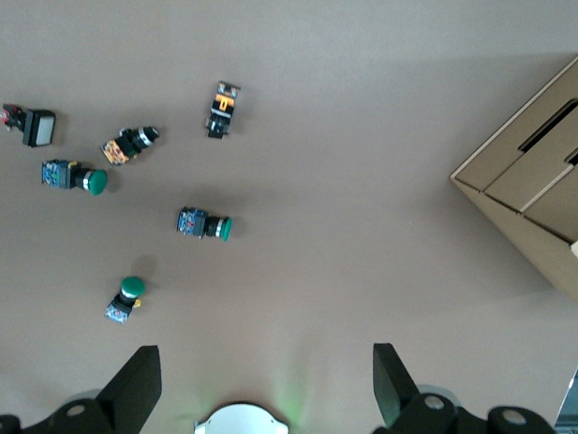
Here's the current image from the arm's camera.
Depth to the spot at pixel (320, 261), please. It's 61.1 cm away.
Compare the spot at pixel (120, 382) with the spot at pixel (72, 207): which one is closer to the camera? Closer: the spot at pixel (120, 382)
What's the camera's distance to the spot at pixel (354, 176)? That's 55.9 cm.
